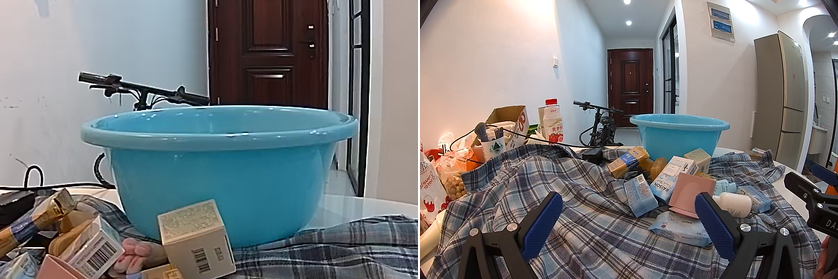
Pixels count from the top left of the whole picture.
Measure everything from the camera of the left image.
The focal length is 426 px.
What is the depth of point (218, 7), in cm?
393.8
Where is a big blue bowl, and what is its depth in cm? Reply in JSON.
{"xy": [218, 175], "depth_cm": 35.5}
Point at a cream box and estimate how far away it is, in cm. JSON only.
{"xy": [197, 248], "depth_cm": 32.5}
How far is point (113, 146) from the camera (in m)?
0.35
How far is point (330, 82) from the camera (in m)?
4.00
